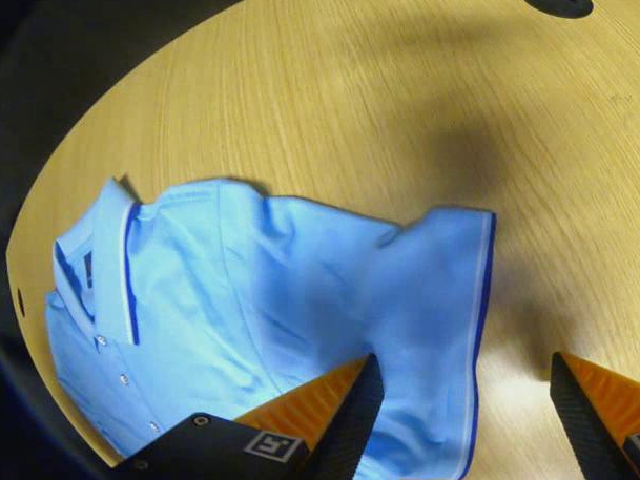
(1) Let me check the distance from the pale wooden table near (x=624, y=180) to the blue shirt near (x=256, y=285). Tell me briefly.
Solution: About 19.3 cm apart.
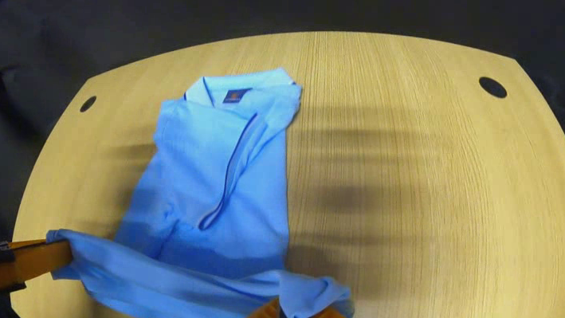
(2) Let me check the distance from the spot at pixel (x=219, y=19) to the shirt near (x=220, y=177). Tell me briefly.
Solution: About 36.6 cm apart.
